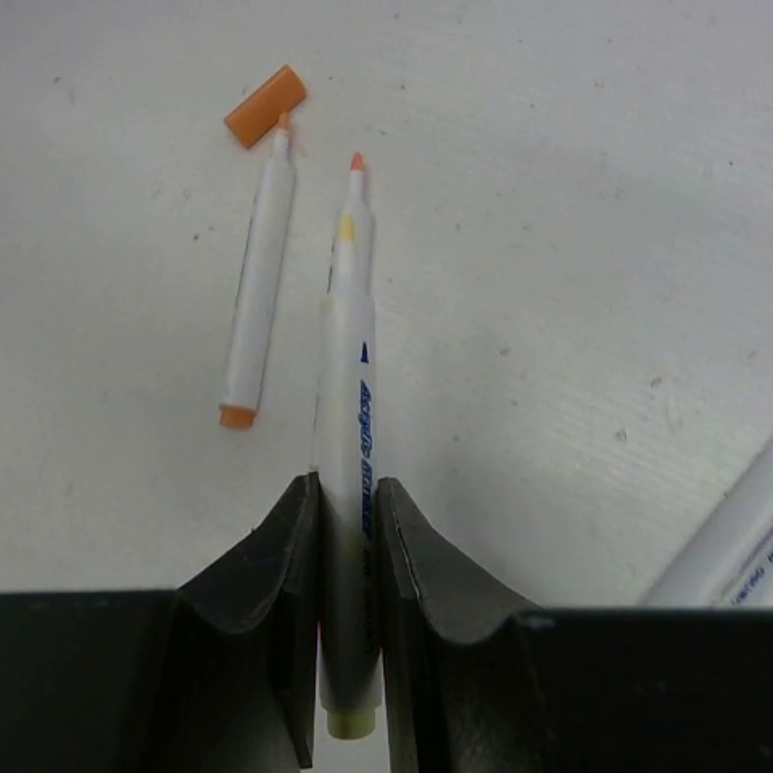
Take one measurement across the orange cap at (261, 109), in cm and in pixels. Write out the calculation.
True size ≈ 3.0 cm
Edge pixels: (235, 134), (298, 77)
Size in the image = √((298 − 235)² + (134 − 77)²) = 85 px
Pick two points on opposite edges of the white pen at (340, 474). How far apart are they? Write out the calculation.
True size ≈ 1.1 cm
Edge pixels: (319, 475), (376, 474)
Size in the image = √((376 − 319)² + (475 − 474)²) = 57 px
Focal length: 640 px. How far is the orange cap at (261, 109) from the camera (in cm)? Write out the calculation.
Depth = focal length × true size ÷ size in the image = 640 × 3.0 ÷ 85 = 22.6 cm
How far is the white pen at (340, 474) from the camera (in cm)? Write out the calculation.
Depth = focal length × true size ÷ size in the image = 640 × 1.1 ÷ 57 = 12.4 cm
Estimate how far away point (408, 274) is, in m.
0.208
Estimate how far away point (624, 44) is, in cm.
20.1
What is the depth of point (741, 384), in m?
0.178
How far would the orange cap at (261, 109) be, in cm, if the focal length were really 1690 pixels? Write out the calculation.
Depth = focal length × true size ÷ size in the image = 1690 × 3.0 ÷ 85 = 59.6 cm
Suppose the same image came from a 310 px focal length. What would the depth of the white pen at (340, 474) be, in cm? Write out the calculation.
Depth = focal length × true size ÷ size in the image = 310 × 1.1 ÷ 57 = 6.0 cm
